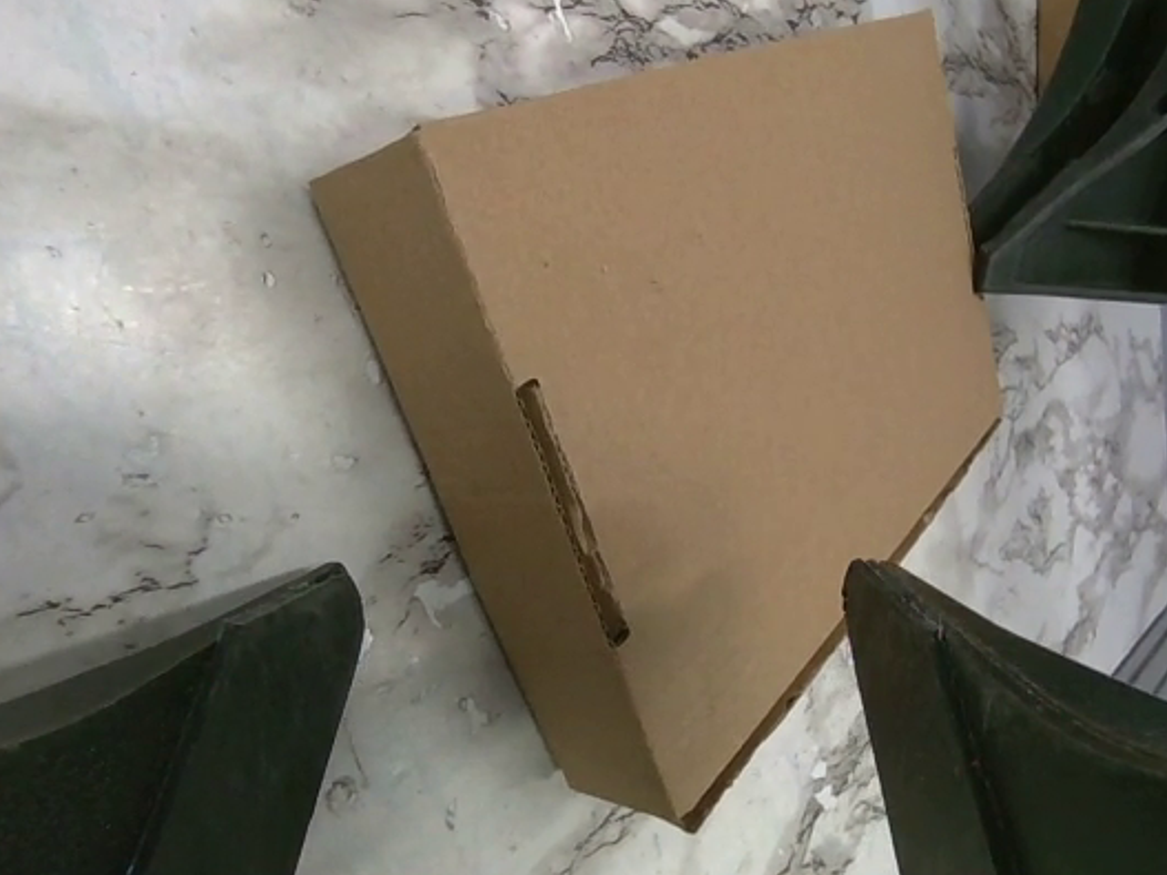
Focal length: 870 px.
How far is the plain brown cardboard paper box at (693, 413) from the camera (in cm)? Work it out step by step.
Actual size ≈ 13.3 cm
Edges: (615, 80), (768, 727)
Size in pixels = √((768 - 615)² + (727 - 80)²) = 665 px
Depth = focal length × actual size / size in pixels = 870 × 13.3 / 665 = 17.4 cm
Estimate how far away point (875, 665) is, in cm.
13.3
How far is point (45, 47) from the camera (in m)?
0.12
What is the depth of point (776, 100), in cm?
19.4
